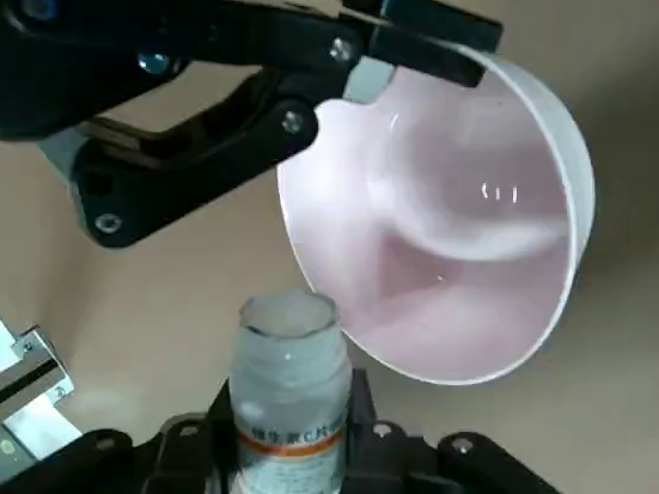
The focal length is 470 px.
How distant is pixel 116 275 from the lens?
1.485 feet

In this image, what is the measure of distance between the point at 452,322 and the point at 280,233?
0.245 metres

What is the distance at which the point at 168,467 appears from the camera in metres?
0.093

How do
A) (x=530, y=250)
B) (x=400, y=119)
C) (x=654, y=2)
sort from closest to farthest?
(x=530, y=250)
(x=400, y=119)
(x=654, y=2)

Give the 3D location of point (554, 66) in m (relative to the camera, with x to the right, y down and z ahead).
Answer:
(0.168, -0.135, 0.344)

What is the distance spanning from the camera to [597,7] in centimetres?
33.1

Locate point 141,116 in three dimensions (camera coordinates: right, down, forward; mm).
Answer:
(-168, -116, 409)

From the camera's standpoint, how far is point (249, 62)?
0.321ft

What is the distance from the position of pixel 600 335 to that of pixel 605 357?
0.020m

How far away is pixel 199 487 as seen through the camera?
83 millimetres

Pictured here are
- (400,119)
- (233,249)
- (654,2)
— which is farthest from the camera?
(233,249)

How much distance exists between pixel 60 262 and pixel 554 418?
1.608ft

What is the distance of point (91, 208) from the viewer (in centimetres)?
10.2

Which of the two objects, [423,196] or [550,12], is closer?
[423,196]

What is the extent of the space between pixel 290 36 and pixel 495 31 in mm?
56

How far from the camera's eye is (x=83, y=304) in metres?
0.467

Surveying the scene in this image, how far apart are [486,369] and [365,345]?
0.051 metres

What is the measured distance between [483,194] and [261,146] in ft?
0.401

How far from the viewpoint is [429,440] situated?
1.431 feet

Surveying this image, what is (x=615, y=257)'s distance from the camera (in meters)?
0.369

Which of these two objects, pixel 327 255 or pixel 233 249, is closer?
pixel 327 255

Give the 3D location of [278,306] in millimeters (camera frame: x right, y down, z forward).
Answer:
(-14, 16, 124)

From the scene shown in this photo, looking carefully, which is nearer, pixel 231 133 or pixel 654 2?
pixel 231 133
